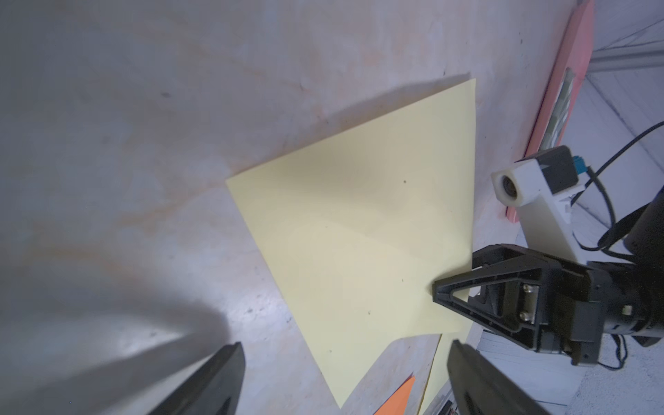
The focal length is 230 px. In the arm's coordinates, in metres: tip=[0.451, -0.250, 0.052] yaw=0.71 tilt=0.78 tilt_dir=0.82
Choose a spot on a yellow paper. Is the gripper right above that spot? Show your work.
Yellow paper: pixel (356, 211)
Spot straight below the gripper: (292, 305)
Offset right in the image: about 0.043 m
Offset up in the image: about 0.037 m
Image right, in the arm's axes = (cos(yaw), sin(yaw)) = (cos(0.71), sin(0.71)) = (0.758, 0.652)
Image up, in the arm's axes = (-sin(yaw), cos(yaw)) = (-0.652, 0.758)
Move = offset right * image right + offset up * image up = 0.043 * (0.758, 0.652) + 0.037 * (-0.652, 0.758) = (0.008, 0.056) m
Target = tip + move = (0.451, -0.250) + (0.008, 0.056) = (0.459, -0.194) m
Length of the move = sqrt(0.008^2 + 0.056^2) = 0.057 m
Lined up (within 0.02 m)? 0.057 >= 0.02, so no
